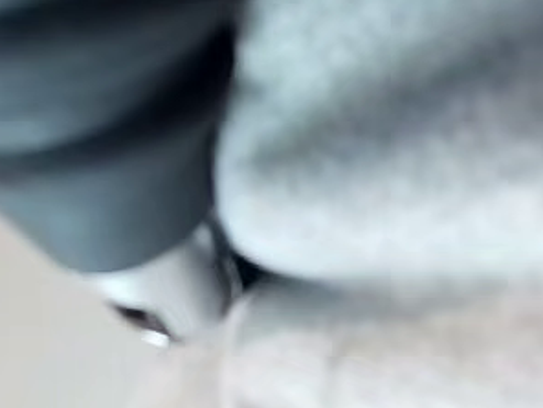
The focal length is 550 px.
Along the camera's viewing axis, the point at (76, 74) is 60 mm out.
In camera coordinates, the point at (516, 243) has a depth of 69 mm.
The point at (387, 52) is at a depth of 70 mm.
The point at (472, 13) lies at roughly 70 mm from the camera.
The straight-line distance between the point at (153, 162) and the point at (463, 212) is 40 mm.
